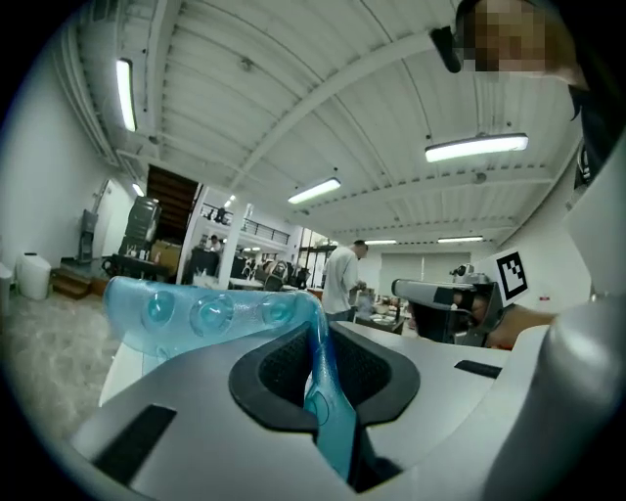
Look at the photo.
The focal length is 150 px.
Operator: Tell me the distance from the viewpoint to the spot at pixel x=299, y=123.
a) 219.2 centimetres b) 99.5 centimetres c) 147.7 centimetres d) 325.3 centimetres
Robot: c
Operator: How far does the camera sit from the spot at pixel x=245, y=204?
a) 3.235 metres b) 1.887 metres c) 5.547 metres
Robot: a
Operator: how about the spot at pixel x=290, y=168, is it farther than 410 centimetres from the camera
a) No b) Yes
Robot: a
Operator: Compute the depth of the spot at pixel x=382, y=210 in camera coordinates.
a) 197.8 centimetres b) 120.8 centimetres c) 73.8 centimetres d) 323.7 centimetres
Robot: d
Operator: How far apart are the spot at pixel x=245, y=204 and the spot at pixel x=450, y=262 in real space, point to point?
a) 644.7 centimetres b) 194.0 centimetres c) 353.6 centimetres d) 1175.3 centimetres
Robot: a
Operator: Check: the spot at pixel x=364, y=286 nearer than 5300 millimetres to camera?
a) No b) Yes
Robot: b
